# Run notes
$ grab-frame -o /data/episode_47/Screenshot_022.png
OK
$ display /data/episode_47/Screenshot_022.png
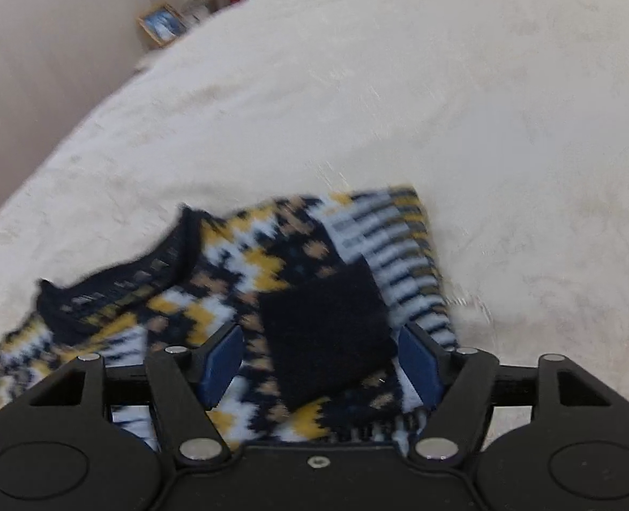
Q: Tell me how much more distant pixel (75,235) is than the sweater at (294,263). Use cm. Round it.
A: 15 centimeters.
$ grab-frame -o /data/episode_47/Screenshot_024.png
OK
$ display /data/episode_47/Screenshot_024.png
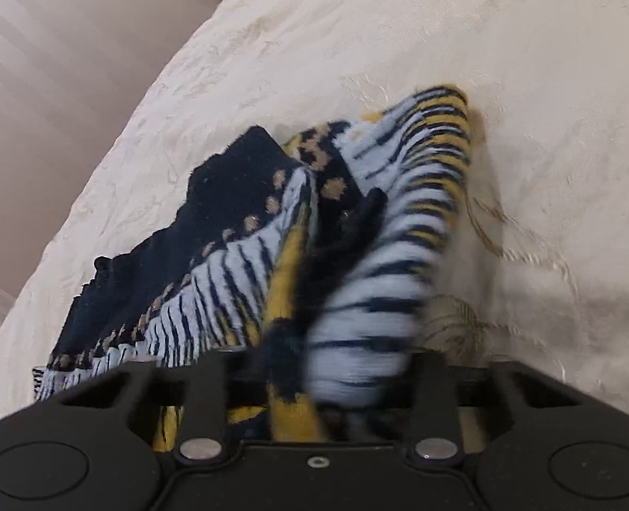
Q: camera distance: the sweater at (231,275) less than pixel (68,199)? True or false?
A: True.
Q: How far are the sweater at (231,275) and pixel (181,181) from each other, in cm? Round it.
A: 16 centimeters.
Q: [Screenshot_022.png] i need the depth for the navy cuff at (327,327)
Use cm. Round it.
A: 20 centimeters.
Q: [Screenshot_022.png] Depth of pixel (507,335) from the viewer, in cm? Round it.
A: 17 centimeters.
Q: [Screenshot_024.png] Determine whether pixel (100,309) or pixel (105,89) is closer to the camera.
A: Pixel (100,309).
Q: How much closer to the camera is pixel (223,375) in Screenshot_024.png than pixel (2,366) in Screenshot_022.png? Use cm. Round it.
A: 21 centimeters.
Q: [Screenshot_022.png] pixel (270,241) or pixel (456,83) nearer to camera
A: Pixel (270,241).
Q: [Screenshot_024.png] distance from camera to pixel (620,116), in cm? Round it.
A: 11 centimeters.
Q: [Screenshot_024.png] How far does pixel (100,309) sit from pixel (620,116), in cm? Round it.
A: 35 centimeters.
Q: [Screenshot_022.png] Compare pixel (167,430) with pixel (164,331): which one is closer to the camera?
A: Pixel (167,430).
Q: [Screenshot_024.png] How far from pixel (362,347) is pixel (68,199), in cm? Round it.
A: 136 centimeters.
